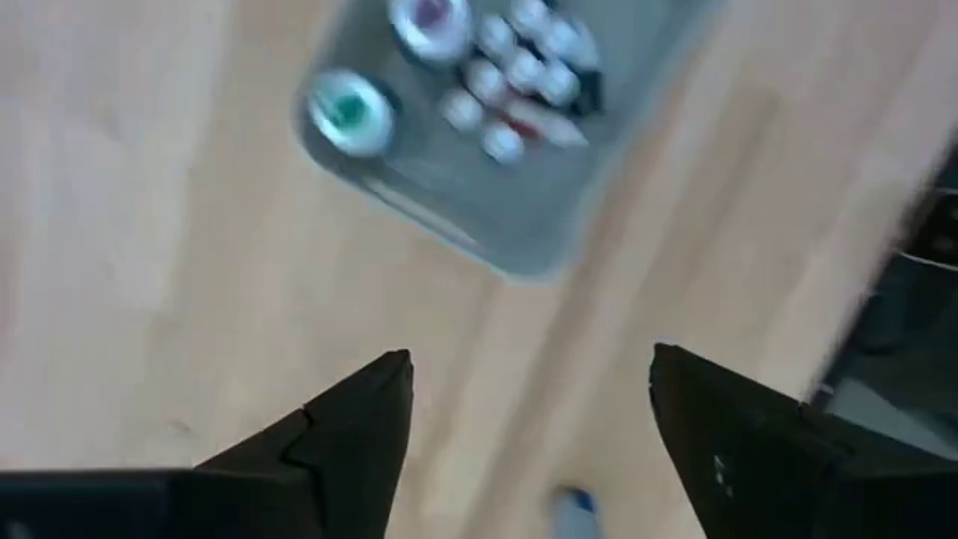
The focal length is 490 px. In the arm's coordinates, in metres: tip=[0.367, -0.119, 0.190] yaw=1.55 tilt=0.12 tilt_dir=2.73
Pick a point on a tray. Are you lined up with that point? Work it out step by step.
Tray: at (494, 223)
Spot straight below the gripper: (486, 232)
Offset right in the picture ≈ 0.005 m
Offset up in the picture ≈ 0.005 m
Picture right, in the arm's axes = (cos(yaw), sin(yaw)) = (cos(1.55), sin(1.55)) = (0.021, 1.000)
Picture up, in the arm's axes = (-sin(yaw), cos(yaw)) = (-1.000, 0.021)
Move = offset right × picture right + offset up × picture up = 0.005 × (0.021, 1.000) + 0.005 × (-1.000, 0.021) = (-0.005, 0.005) m
Goal = tip + move = (0.367, -0.119) + (-0.005, 0.005) = (0.362, -0.114) m
Length of the move = √((-0.005)² + 0.005²) = 0.007 m
Lined up (within 0.02 m)? 0.007 < 0.02, so yes
